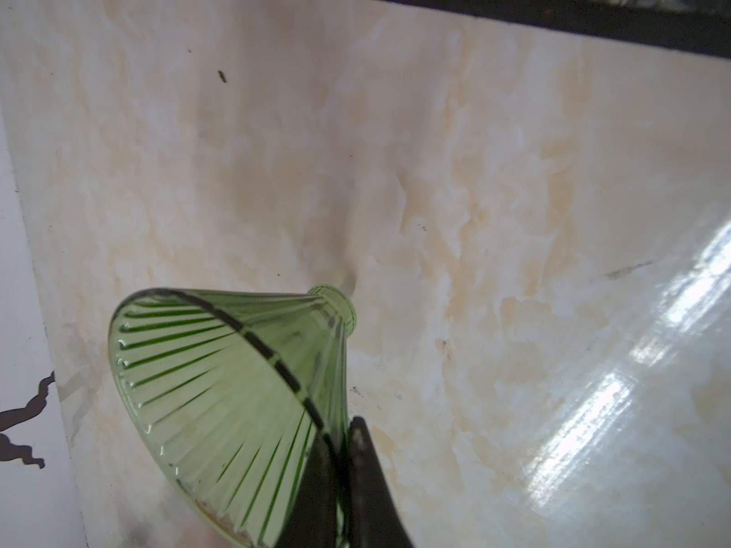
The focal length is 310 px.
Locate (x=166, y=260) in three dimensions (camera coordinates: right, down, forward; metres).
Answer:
(-0.159, -0.010, 0.231)

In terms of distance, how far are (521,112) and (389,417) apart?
0.527 ft

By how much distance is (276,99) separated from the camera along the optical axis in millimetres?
154

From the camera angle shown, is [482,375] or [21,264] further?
[21,264]

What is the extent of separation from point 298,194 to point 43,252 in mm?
361

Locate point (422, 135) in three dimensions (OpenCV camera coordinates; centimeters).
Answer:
(2.4, -5.6, 13.4)

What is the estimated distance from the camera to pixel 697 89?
0.101 metres

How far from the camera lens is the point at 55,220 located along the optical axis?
287 mm

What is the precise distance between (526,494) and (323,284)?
14.6 centimetres

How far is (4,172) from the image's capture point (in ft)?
1.032

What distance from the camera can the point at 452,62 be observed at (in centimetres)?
12.1

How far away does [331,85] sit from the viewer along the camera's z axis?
14.1 cm

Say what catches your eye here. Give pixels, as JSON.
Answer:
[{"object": "green ribbed glass dripper", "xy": [219, 379]}]

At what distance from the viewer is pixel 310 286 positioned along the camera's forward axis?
18.2 cm

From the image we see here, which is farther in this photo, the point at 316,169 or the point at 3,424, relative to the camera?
the point at 3,424

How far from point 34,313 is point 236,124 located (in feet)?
1.552

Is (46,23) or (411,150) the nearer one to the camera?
(411,150)

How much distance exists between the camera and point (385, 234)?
0.505ft
